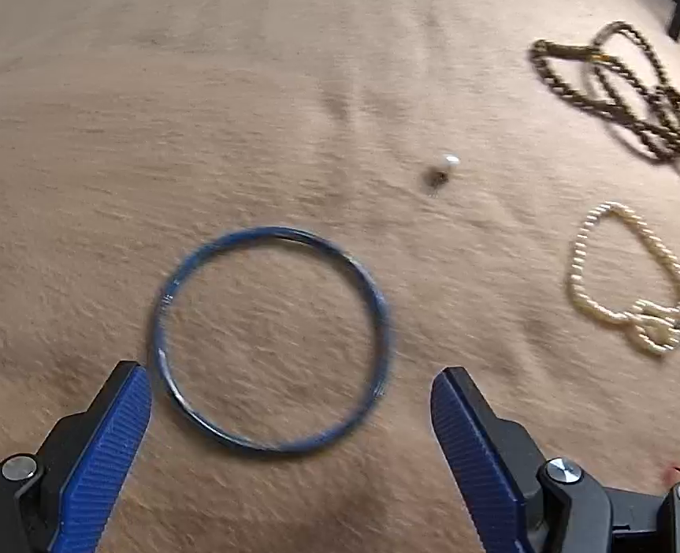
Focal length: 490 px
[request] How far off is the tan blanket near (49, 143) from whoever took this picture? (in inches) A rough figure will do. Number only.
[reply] 6
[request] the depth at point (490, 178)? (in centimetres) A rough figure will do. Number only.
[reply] 19
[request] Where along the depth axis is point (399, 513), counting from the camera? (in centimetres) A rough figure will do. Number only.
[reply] 13
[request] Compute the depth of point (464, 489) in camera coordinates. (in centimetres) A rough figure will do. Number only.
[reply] 10
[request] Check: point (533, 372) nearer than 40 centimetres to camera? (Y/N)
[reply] Y
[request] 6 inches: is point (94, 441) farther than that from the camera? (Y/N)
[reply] N
